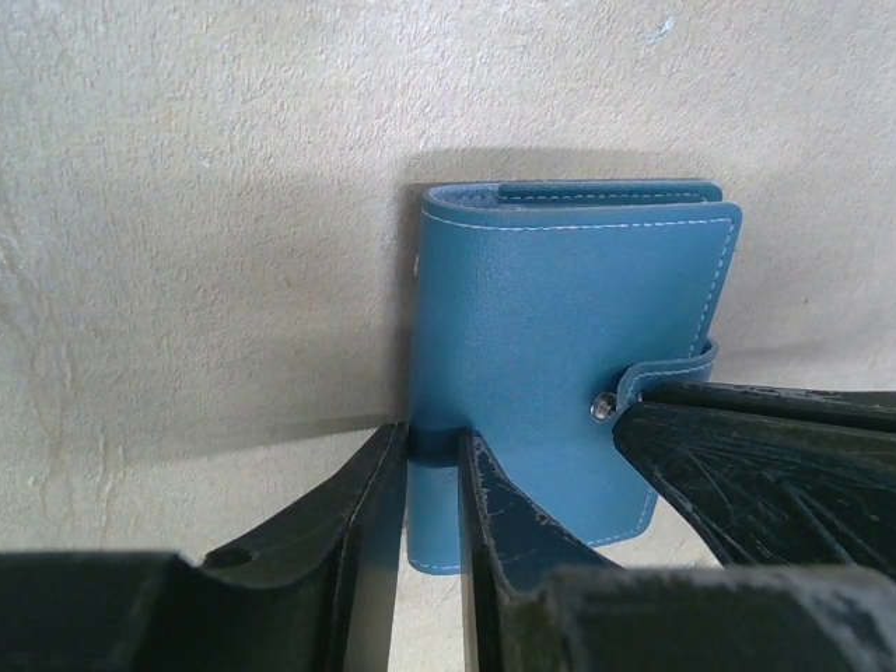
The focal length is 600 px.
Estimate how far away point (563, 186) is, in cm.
13.6
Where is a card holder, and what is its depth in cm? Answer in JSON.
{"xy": [570, 269], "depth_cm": 13.1}
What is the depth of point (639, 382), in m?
0.145
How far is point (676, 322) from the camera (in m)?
0.146
